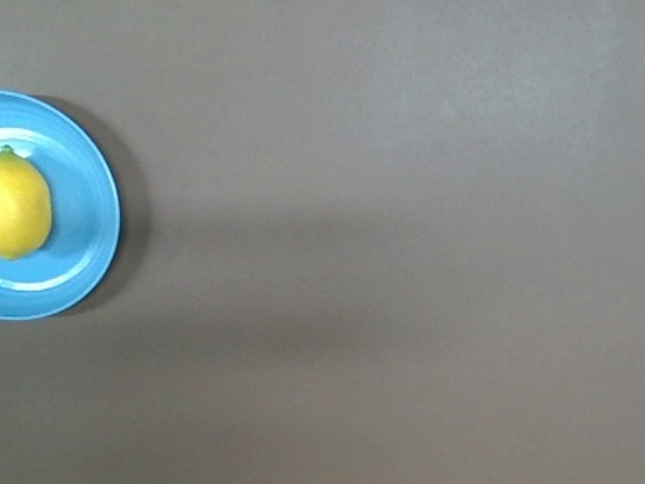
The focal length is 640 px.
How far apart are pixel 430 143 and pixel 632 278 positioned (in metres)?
0.223

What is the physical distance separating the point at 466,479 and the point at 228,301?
0.943ft

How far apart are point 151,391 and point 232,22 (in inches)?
13.56

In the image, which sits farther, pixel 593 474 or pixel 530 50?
pixel 593 474

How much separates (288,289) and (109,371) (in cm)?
18.9

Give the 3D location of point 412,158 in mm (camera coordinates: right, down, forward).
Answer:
(80, -73, 558)

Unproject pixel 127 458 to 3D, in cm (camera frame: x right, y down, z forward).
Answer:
(-18.8, 21.1, 63.4)

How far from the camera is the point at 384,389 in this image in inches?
23.40

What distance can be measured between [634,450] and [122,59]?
0.592 metres

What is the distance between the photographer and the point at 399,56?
54.6cm

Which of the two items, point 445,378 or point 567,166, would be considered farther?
point 445,378

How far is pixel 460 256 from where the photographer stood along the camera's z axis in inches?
22.32

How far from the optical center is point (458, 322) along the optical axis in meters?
0.576

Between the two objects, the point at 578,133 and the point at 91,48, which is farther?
the point at 91,48

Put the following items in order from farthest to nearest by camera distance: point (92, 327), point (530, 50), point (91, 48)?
point (92, 327) > point (91, 48) > point (530, 50)

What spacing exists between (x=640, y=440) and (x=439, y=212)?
0.299 meters

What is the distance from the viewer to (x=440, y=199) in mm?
561

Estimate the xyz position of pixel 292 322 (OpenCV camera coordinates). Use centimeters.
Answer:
(-2.6, 7.5, 59.4)

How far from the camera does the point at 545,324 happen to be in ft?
1.861

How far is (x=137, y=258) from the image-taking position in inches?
23.65

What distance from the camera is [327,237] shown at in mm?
578

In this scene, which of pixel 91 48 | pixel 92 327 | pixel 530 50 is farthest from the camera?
pixel 92 327

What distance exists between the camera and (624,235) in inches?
21.51
